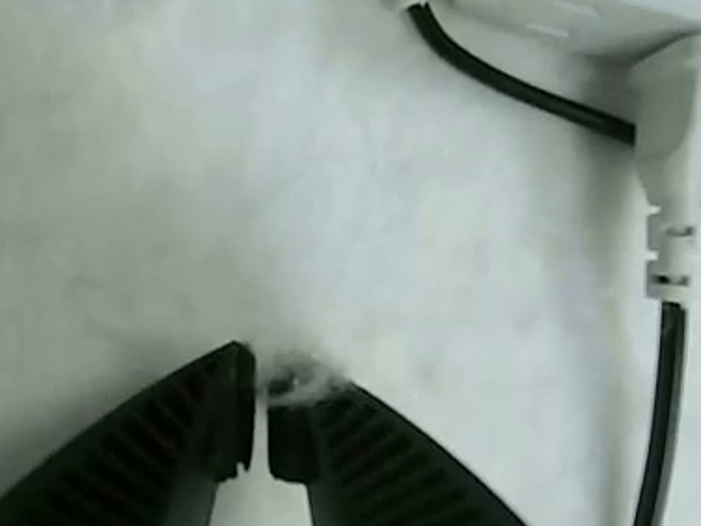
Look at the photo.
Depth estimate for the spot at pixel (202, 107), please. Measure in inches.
5.6 inches
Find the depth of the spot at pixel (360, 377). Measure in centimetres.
14.1 centimetres
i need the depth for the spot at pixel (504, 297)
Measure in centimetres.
14.5 centimetres
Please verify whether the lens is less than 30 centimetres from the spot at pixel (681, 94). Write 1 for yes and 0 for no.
1
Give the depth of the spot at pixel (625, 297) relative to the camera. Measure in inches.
5.8 inches
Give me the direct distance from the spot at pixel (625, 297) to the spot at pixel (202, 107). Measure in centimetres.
7.9 centimetres
